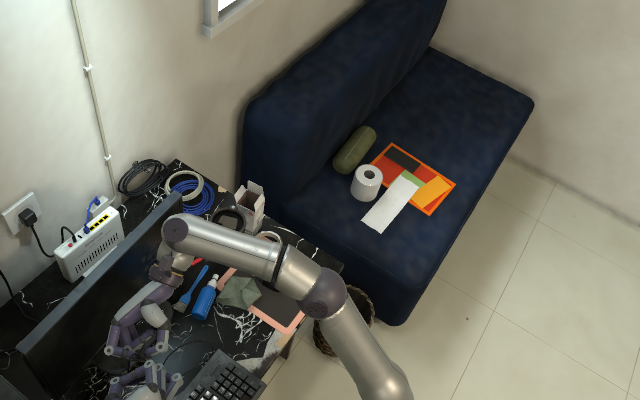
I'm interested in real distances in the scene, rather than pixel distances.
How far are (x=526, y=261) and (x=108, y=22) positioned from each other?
7.249ft

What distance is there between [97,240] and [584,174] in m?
2.494

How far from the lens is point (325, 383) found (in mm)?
2230

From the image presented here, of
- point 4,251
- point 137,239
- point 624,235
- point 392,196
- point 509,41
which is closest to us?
point 137,239

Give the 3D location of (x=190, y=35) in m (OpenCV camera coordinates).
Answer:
(-0.349, -0.443, 1.522)

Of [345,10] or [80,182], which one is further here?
[345,10]

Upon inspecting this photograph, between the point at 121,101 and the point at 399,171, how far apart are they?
1253mm

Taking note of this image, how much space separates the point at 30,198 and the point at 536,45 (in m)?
2.294

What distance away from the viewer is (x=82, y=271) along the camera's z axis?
1.475 m

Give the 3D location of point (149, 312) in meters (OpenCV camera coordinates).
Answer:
(-0.310, 0.204, 1.027)

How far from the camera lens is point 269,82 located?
211.6 cm

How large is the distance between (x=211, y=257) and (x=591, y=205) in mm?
2614

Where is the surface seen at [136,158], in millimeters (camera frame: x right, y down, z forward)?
(-522, -118, 1610)

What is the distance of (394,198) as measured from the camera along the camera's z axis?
89.08 inches

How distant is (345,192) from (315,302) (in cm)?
126.5

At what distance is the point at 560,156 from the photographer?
117.49 inches

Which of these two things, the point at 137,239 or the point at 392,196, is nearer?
the point at 137,239

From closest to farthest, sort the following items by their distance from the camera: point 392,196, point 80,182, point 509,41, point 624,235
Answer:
point 80,182, point 392,196, point 509,41, point 624,235

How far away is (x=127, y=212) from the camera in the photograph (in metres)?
1.626

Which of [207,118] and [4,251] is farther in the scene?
[207,118]

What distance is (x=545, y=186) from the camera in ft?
10.061

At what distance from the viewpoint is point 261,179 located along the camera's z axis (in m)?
2.146

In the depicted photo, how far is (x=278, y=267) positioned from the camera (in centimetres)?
99.8
